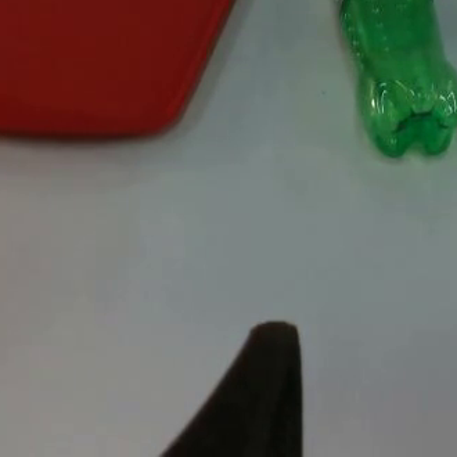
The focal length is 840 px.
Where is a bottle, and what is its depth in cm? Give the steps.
Pixel: (411, 93)
Endpoints: (344, 31), (432, 1)
Apparent size = √((432 − 344)² + (31 − 1)²) = 93 px
Actual size ≈ 5.6 cm
Distance from the camera = focal length × actual size ÷ apparent size = 840 × 5.6 ÷ 93 = 50.6 cm
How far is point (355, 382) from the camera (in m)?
0.408
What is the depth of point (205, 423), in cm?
8.6
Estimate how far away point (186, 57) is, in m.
0.549
